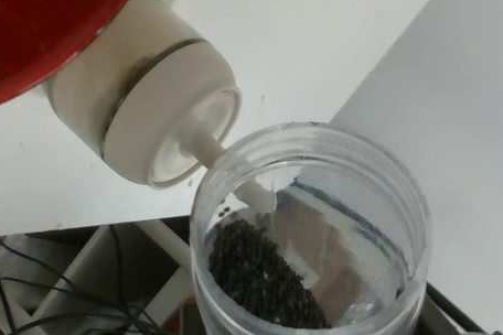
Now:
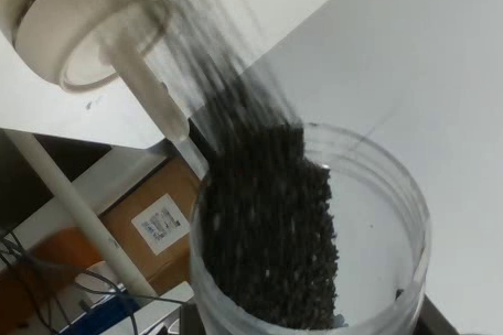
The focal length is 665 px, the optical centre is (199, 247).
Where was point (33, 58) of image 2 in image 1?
[123, 166]
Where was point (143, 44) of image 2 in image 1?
[220, 130]
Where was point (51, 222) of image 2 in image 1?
[179, 294]
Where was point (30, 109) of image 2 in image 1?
[135, 202]
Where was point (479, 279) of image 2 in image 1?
out of view
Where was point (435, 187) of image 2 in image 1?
out of view
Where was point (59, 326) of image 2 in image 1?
out of view
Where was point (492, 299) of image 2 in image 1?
out of view
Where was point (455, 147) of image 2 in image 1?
out of view
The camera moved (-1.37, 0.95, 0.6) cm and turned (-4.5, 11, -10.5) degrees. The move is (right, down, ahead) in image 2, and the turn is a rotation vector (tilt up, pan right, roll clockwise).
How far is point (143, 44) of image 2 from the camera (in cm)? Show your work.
Same point in image 1: (220, 130)
Lens distortion: small
Corrected for the turn = (220, 130) rotated by (4.5, -11, 10.5) degrees = (118, 68)
Disparity in x = 118 - 143 = -25 px
Pixels from centre = 118 - 199 = -81 px
Depth = (focal length * move right - pixels from centre * move ahead) / disparity = (665 * (-1.37) - (-81) * 0.6) / (-25) = (-911.05 - (-48.6)) / (-25) = -862.45 / (-25) = 34.5 cm
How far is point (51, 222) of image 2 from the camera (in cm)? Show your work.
Same point in image 1: (179, 294)
Lens distortion: small
Corrected for the turn = (179, 294) rotated by (4.5, -11, 10.5) degrees = (46, 226)
Disparity in x = 46 - 51 = -5 px, too small to triangulate
Depth by eye: about 132.8 cm
